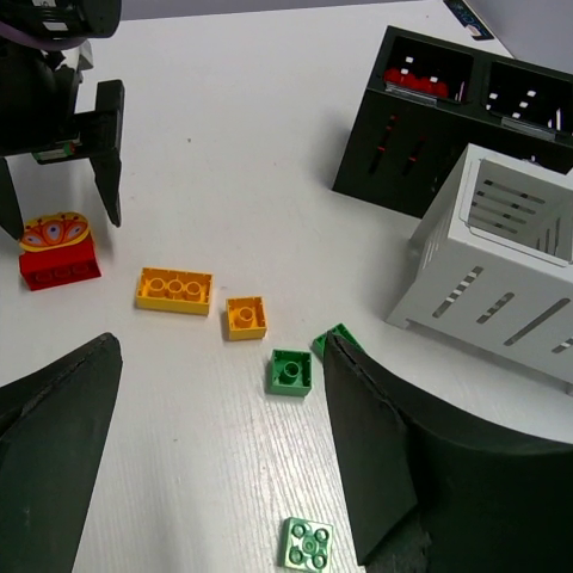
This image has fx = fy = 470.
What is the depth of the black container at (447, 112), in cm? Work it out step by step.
Physical size ≈ 18.6 cm
Edges: (359, 109), (572, 166)
Size in pixels = √((572 − 359)² + (166 − 109)²) = 220 px
Distance = focal length × physical size / size in pixels = 470 × 18.6 / 220 = 39.7 cm
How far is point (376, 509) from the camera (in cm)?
9.5
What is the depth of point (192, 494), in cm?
34.7
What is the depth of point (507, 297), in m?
0.348
